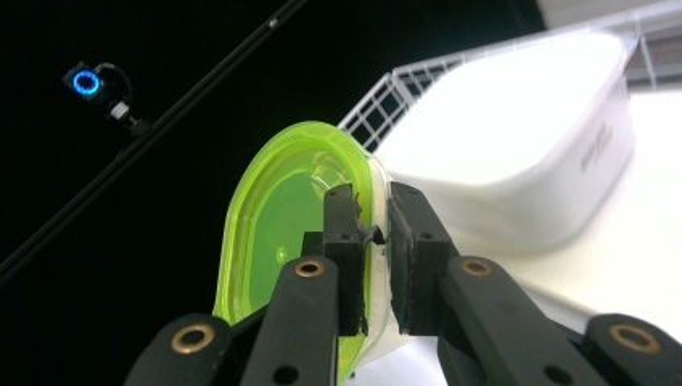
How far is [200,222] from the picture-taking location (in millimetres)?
1152

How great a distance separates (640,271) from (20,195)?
49.90 inches

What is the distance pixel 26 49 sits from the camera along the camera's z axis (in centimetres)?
88.4

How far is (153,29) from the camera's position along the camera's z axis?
0.99 m

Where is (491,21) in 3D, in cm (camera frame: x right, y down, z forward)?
(59.6, -67.4, 137.0)

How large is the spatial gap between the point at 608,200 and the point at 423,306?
0.16 m

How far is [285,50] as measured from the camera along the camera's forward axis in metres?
1.14

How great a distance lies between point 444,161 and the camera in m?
0.19

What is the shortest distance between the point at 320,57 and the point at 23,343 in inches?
49.15

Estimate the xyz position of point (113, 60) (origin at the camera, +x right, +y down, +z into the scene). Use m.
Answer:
(-0.630, -0.367, 0.963)

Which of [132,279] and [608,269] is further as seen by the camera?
[132,279]

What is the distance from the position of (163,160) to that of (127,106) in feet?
0.57

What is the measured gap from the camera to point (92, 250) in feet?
3.37

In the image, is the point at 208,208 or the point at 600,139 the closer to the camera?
the point at 600,139

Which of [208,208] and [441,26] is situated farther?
[441,26]

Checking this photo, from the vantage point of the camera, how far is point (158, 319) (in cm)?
115.4

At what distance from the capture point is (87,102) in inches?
37.75
